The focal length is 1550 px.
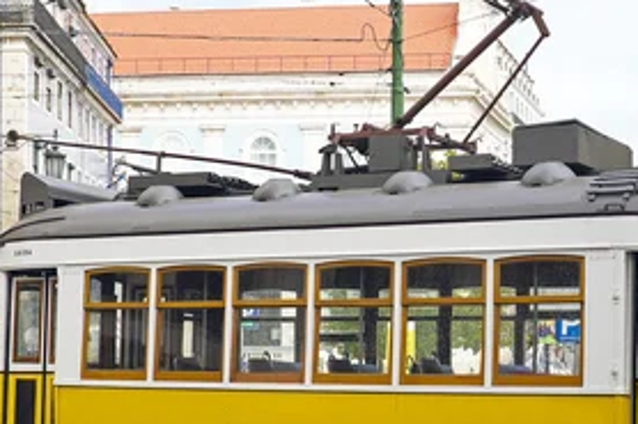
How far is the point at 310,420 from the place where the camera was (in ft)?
39.4

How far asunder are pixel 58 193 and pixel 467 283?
15.6ft

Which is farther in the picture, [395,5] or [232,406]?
[395,5]

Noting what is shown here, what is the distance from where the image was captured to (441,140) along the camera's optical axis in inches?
545

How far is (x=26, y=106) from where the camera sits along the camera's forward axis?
47666mm

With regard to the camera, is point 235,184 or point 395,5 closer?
point 235,184

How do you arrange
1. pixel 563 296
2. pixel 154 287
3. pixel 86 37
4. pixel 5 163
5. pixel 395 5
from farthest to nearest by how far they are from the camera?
pixel 86 37
pixel 5 163
pixel 395 5
pixel 154 287
pixel 563 296

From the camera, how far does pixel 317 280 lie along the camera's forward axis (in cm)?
1209

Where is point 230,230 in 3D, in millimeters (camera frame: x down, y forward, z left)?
(151, 12620, 711)

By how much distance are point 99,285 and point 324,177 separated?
2.19 metres

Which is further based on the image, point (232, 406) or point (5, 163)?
point (5, 163)

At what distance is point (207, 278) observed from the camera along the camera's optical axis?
12700 millimetres

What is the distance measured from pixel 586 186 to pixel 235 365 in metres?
3.25

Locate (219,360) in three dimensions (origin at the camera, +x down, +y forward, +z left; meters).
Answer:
(1.21, 12.58, 0.81)

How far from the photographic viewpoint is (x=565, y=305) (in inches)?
433

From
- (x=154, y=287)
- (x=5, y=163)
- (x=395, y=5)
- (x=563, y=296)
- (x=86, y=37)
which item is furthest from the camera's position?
(x=86, y=37)

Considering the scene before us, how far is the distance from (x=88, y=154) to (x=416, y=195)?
5110 centimetres

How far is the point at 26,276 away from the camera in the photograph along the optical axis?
14.0 meters

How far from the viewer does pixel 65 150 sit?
5340 centimetres

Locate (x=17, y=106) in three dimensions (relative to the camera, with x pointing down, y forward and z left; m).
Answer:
(-3.13, 47.37, 8.99)

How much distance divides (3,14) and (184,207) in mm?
35556

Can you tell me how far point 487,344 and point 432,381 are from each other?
524mm

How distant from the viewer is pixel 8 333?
46.4ft
